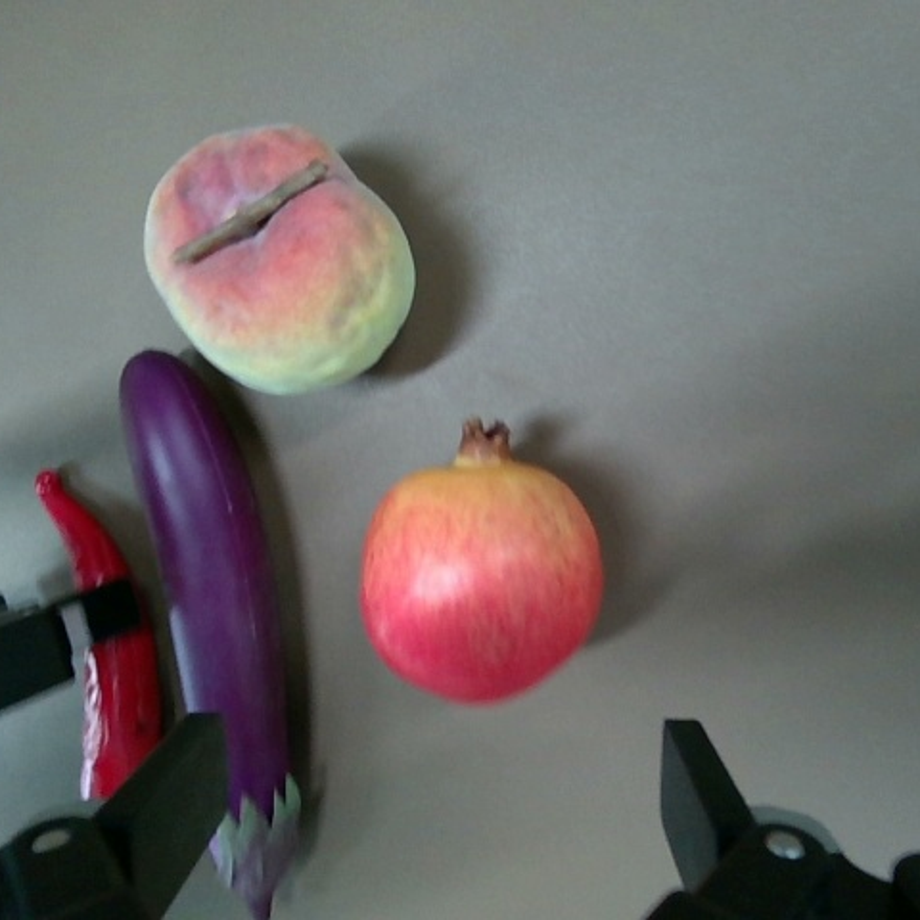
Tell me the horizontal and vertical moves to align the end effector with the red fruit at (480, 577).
About 0.6 cm right and 2.3 cm up.
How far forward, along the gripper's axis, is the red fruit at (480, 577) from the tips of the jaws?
Approximately 4.3 cm.
